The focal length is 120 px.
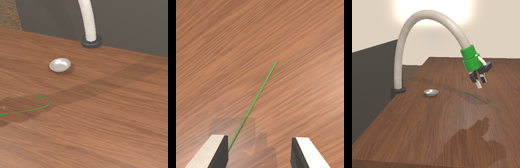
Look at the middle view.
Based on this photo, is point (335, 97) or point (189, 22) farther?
point (189, 22)

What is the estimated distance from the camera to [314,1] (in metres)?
0.195

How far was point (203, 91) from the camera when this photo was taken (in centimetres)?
22.8

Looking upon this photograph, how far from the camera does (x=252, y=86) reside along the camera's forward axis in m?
0.201

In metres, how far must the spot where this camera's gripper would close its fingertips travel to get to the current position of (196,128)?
0.187

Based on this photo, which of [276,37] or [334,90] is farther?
[276,37]

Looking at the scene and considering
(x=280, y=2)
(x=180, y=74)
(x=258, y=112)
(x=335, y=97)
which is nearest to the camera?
(x=335, y=97)

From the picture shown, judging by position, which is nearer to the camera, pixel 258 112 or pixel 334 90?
pixel 334 90

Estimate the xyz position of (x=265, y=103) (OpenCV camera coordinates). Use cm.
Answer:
(0.9, 3.0, 19.0)

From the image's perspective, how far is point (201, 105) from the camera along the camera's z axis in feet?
0.736

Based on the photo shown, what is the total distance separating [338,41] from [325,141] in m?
0.137

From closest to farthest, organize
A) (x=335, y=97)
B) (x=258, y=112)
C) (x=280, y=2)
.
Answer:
(x=335, y=97), (x=258, y=112), (x=280, y=2)

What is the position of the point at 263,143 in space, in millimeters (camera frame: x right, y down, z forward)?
(5, 87, 180)

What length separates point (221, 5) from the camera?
0.252 meters

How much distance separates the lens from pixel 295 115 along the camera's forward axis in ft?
0.570

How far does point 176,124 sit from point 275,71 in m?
0.210

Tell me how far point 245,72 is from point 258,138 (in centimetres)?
10.7

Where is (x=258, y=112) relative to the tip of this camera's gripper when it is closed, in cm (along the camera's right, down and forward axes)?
(-0.3, 0.5, 11.6)

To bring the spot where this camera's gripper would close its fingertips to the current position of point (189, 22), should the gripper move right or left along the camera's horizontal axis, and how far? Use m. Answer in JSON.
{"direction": "left", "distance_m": 0.154}

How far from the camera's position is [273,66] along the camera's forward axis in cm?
19.3

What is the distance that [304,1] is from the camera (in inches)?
7.86

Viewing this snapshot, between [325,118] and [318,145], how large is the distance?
0.117 ft

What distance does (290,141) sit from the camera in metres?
0.170

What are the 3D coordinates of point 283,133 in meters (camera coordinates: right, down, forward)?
(0.033, 0.070, 0.175)

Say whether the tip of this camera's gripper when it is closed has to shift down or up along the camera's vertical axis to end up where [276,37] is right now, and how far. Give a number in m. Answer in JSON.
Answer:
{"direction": "up", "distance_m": 0.116}

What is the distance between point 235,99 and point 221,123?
4.6cm

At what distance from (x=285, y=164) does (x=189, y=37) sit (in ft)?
0.969
